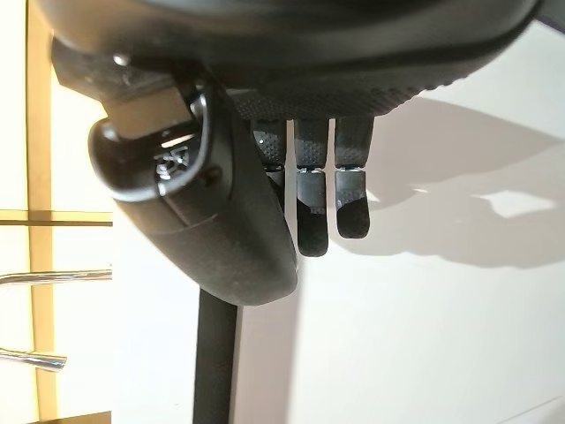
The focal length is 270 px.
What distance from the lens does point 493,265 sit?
0.856 ft

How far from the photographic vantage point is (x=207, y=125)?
49mm

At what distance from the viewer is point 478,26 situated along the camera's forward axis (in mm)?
47

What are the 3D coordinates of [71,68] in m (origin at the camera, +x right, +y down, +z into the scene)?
(-0.035, -0.026, 0.045)

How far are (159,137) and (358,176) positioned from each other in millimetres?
110

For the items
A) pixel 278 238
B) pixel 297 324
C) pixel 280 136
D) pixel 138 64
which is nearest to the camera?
pixel 138 64

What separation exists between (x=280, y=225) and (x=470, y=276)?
0.25 metres

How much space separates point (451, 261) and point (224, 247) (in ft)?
0.80

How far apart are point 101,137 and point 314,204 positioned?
102mm

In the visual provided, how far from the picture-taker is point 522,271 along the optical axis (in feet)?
0.91

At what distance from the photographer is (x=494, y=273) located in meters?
0.26

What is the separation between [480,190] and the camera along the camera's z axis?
0.25m

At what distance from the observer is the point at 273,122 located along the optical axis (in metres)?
0.11

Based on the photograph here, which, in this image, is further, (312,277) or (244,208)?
(312,277)

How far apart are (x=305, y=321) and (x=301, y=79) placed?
166 millimetres

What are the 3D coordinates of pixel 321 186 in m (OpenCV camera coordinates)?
(0.021, -0.019, 0.141)

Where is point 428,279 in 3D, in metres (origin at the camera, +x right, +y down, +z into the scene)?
(0.126, 0.049, 0.230)

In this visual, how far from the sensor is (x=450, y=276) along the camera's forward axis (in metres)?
0.24

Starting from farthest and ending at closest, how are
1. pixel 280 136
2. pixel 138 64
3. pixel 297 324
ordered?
pixel 297 324 > pixel 280 136 > pixel 138 64

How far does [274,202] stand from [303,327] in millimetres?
141

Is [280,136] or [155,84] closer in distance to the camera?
[155,84]

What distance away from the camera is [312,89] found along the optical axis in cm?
6.0

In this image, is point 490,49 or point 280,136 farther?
point 280,136
